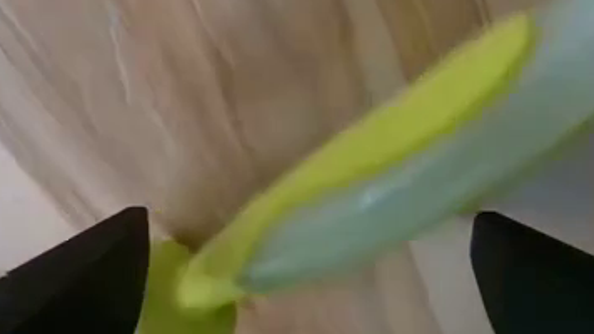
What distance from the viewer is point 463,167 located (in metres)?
0.079

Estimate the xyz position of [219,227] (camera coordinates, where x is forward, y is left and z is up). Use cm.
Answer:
(12.4, 1.8, -1.4)

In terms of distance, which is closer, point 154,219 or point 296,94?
point 296,94

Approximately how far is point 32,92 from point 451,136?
3.20 inches

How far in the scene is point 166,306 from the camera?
0.376 ft

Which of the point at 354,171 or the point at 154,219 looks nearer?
the point at 354,171

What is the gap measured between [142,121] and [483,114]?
2.57 inches

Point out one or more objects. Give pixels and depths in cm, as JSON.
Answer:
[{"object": "handle", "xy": [436, 141], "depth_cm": 7.9}]

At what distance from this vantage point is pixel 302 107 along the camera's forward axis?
0.102m

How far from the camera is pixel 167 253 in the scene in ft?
0.402

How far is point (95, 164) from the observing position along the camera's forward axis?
0.381 feet

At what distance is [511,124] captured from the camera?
0.075m

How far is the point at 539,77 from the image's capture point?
73 millimetres

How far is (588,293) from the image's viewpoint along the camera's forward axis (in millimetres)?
77

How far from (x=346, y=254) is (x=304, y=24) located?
0.040 m

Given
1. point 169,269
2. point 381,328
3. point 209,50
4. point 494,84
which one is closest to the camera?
point 494,84

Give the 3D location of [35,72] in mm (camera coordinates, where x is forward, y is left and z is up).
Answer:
(103, 51, 19)

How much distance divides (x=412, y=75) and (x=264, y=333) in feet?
0.275
